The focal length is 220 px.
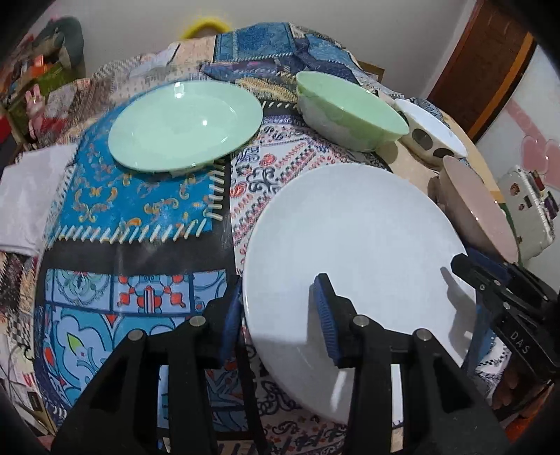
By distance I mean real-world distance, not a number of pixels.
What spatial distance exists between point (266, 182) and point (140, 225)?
0.112 metres

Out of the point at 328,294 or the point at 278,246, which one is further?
the point at 278,246

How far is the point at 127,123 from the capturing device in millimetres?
190

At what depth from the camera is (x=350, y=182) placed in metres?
0.161

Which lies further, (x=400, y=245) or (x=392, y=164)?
(x=392, y=164)

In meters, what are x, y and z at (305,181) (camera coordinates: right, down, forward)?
(0.017, -0.031, 0.147)

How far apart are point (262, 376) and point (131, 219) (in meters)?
0.154

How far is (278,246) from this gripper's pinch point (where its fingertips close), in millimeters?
24

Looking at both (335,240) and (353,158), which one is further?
(353,158)

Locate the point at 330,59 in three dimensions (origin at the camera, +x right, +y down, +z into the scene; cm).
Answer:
(14.4, -48.2, 47.1)

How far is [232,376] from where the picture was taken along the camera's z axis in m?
0.106

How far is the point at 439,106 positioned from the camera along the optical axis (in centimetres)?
146.4

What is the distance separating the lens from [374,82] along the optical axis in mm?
472

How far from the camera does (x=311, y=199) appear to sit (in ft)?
0.478

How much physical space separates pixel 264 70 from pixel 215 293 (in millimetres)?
390

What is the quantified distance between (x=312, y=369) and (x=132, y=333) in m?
0.086

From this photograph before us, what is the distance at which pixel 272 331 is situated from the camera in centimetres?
9.6

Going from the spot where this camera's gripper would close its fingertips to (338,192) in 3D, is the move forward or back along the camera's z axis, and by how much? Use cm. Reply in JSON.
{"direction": "forward", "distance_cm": 2.5}

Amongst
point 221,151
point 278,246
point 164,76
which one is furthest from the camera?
point 164,76

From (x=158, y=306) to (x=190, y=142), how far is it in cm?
16.0

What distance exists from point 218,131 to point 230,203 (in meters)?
0.103

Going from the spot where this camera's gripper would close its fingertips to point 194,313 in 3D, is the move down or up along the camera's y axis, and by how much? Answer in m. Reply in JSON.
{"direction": "down", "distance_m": 0.024}

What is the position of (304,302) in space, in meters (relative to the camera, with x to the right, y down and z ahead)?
(0.013, 0.042, 0.114)

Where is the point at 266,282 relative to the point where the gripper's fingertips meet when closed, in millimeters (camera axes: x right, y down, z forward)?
(-7, -5, -21)

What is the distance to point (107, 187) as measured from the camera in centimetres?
15.5

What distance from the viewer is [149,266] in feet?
0.448

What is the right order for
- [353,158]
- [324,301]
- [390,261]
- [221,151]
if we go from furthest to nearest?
[353,158] → [221,151] → [390,261] → [324,301]
